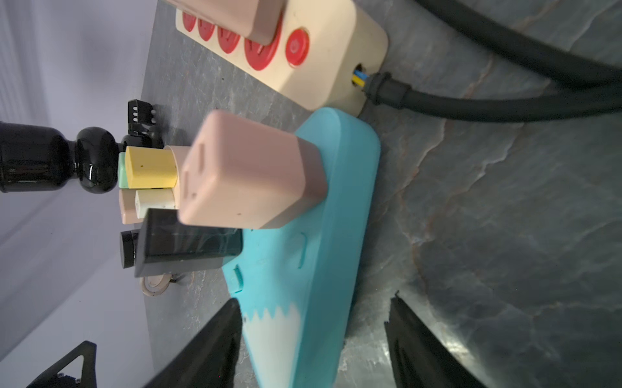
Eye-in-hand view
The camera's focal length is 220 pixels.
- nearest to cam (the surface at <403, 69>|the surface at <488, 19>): The surface at <488, 19>.
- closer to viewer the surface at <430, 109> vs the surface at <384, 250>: The surface at <430, 109>.
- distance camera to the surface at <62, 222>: 63.0 cm.
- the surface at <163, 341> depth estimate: 48.1 cm.
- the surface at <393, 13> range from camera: 10.5 cm.
